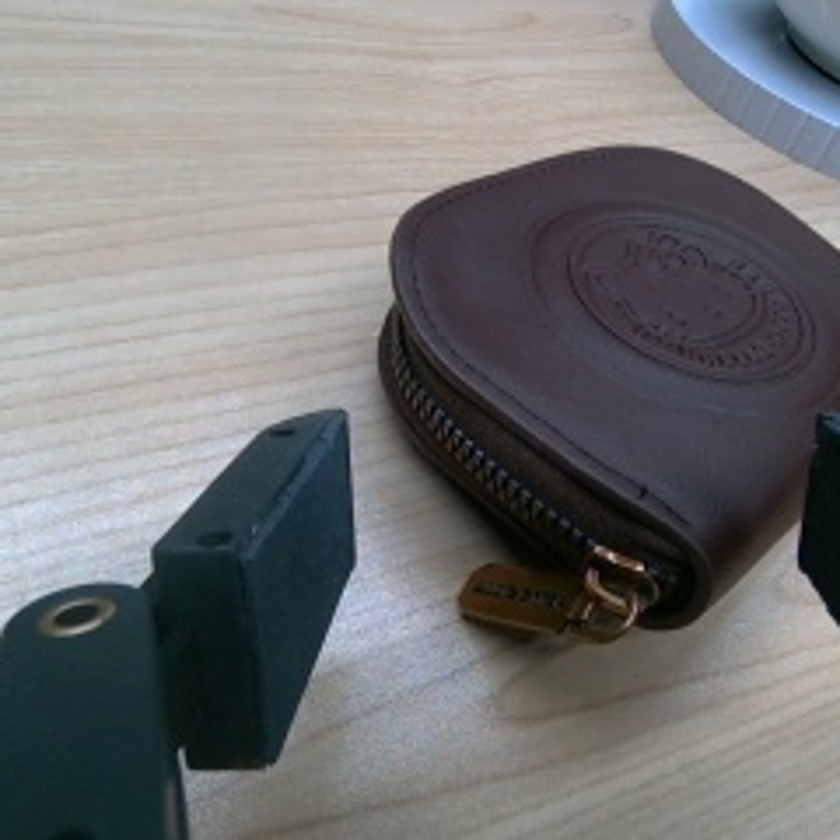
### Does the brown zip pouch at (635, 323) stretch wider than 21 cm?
nope

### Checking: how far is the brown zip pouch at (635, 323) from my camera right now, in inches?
5.2 in

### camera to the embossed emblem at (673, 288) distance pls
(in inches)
5.7 in

